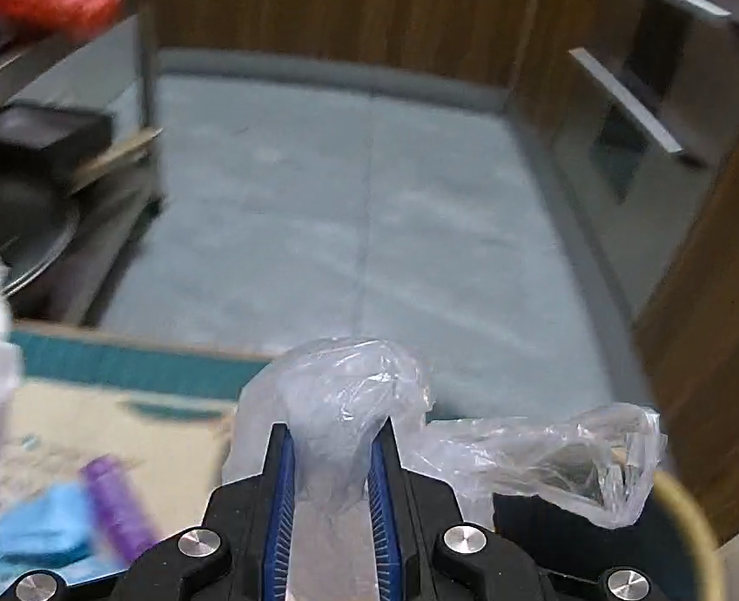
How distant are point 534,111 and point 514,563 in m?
1.475

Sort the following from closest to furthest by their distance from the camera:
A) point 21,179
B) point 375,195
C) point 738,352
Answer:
point 738,352 → point 21,179 → point 375,195

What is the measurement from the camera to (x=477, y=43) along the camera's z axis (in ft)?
4.896

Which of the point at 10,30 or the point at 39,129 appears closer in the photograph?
the point at 10,30

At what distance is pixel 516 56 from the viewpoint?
1.511 m

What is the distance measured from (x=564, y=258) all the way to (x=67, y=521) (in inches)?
41.27

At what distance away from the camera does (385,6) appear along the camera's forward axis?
4.669 feet

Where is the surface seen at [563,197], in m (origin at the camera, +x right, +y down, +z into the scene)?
(0.439, -0.232, 1.141)

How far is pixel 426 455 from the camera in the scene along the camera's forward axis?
11.7 cm

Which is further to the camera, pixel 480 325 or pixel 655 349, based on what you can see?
pixel 480 325

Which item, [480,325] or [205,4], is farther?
[205,4]

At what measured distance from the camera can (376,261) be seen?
99.4 centimetres

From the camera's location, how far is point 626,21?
844 mm

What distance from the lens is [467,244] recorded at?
3.547ft

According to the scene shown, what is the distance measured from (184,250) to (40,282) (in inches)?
15.55

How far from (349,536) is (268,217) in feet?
3.194

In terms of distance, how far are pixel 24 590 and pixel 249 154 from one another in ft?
4.139

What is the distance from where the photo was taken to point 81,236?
2.456 feet

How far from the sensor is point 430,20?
1.447 m

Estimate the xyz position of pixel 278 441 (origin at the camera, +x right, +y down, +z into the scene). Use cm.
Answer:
(-1.9, 3.0, 11.1)

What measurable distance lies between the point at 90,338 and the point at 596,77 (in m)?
0.918

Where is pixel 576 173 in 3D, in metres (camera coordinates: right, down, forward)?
(0.449, -0.272, 1.077)

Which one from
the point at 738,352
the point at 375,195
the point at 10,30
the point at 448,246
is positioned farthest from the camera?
the point at 375,195
